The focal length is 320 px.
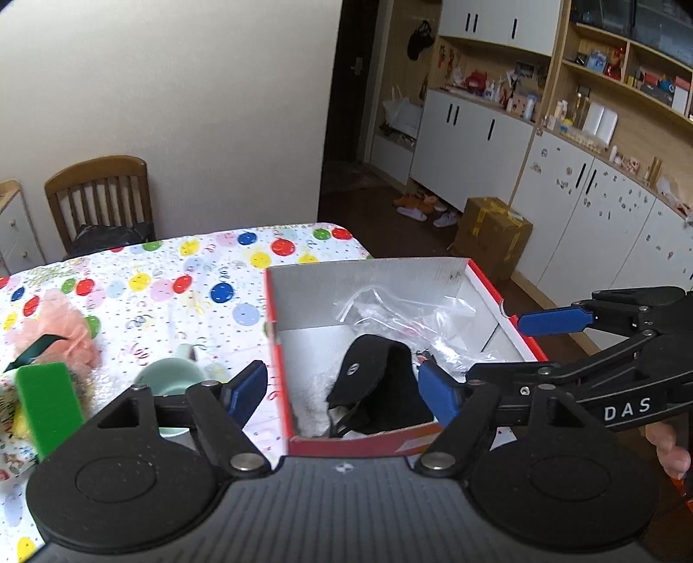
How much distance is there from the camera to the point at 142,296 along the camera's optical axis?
444mm

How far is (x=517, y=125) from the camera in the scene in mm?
1590

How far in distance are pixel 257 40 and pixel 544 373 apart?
49.71 inches

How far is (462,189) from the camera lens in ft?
7.04

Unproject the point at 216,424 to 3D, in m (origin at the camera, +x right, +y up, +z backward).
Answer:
(-0.032, -0.035, -0.074)

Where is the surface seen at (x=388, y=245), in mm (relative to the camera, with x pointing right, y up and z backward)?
(292, 279, -2063)

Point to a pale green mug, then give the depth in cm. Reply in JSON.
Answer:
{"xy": [173, 377], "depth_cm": 29.8}

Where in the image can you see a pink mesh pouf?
(61, 329)

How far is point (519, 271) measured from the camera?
1862 millimetres

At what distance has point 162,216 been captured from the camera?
1144mm

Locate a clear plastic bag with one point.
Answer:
(412,312)

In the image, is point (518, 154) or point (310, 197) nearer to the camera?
point (310, 197)

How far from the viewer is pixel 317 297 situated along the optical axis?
41.2cm

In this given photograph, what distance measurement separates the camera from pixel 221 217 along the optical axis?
50.54 inches

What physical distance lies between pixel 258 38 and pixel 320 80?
316 millimetres

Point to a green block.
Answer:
[48, 403]

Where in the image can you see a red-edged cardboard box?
[485,277]

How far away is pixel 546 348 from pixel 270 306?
170.1cm

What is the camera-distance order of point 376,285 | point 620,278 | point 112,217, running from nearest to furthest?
point 376,285 < point 112,217 < point 620,278

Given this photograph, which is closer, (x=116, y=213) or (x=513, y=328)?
(x=513, y=328)

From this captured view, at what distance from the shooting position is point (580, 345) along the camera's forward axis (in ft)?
5.00

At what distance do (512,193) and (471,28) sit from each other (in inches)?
48.22

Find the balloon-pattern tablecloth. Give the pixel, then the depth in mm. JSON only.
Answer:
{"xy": [173, 269], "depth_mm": 503}
